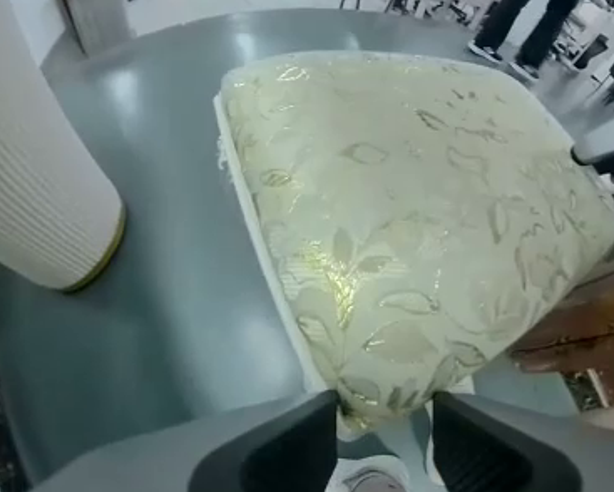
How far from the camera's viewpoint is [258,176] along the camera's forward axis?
4.90 inches

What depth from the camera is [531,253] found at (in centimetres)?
10.1

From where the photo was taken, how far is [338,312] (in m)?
0.098

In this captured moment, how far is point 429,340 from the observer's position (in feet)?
0.285

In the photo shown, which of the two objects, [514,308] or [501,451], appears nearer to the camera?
[501,451]

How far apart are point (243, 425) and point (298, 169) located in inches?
3.95

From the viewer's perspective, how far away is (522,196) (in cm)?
11.6

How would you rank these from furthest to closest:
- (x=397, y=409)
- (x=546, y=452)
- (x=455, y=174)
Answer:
(x=455, y=174) > (x=397, y=409) > (x=546, y=452)

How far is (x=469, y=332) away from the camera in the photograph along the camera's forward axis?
0.087 meters

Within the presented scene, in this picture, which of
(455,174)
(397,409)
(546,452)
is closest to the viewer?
(546,452)

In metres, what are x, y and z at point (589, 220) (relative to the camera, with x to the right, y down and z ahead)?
(0.201, -0.028, 0.116)

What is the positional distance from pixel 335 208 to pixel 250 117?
0.073 m

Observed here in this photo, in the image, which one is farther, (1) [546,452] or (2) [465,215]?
(2) [465,215]

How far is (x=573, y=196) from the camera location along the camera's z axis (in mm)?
123

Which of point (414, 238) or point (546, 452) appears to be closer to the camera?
point (546, 452)

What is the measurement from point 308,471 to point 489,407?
6.5 cm

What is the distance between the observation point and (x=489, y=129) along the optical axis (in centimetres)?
14.0

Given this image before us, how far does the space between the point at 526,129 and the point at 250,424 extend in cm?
25.1

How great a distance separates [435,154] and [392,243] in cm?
6.3

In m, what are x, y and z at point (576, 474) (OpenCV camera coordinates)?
(0.052, 0.047, 0.020)

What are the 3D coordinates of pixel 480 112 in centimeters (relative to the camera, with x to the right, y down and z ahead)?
(11.7, -10.1, 14.8)

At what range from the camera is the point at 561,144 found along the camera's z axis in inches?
5.87

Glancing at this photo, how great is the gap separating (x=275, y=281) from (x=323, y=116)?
3.45 inches
